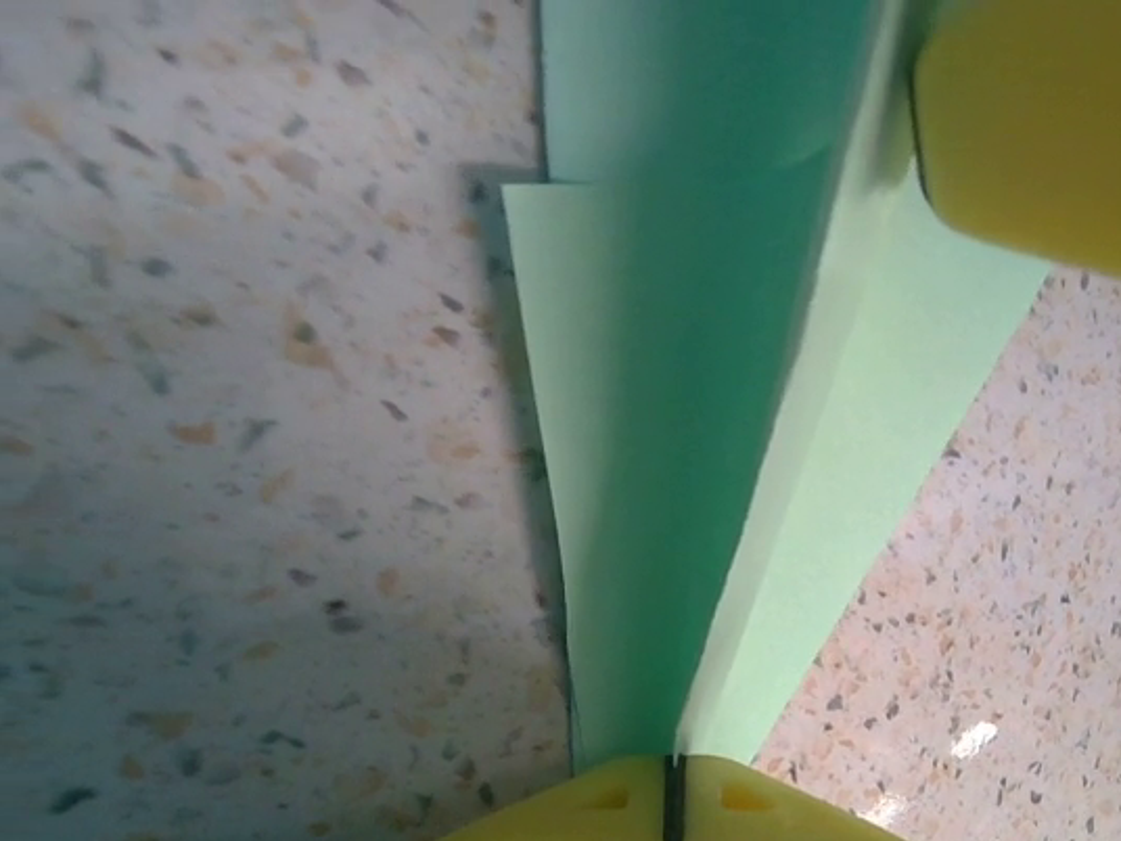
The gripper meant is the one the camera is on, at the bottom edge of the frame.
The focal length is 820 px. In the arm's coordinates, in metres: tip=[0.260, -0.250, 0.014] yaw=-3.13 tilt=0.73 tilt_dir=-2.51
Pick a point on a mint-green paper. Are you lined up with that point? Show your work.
Mint-green paper: at (760, 360)
Going straight down, the gripper lands at: (650, 784)
Error right in the picture: about 0.011 m
Error up in the picture: about 0.050 m
Picture right, in the arm's axes = (cos(yaw), sin(yaw)) = (cos(-3.13), sin(-3.13)) = (-1.000, -0.012)
Picture up, in the arm's axes = (-sin(yaw), cos(yaw)) = (0.012, -1.000)
Move = error right * picture right + error up * picture up = 0.011 * (-1.000, -0.012) + 0.050 * (0.012, -1.000) = (-0.010, -0.050) m
Target = tip + move = (0.260, -0.250) + (-0.010, -0.050) = (0.250, -0.300) m
Distance to move = sqrt((-0.010)^2 + (-0.050)^2) = 0.051 m
Lined up (within 0.02 m)? 0.051 >= 0.02, so no
